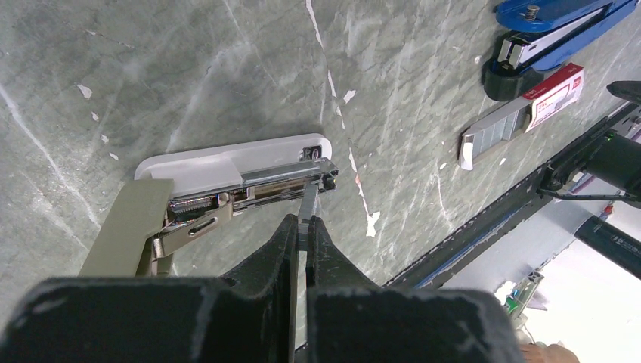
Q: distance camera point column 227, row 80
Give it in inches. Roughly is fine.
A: 6
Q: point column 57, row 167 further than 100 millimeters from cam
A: yes
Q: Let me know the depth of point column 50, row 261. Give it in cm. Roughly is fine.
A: 16
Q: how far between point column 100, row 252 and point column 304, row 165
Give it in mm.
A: 99
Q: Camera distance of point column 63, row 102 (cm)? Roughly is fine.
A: 12
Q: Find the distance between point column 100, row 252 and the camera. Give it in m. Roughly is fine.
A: 0.11
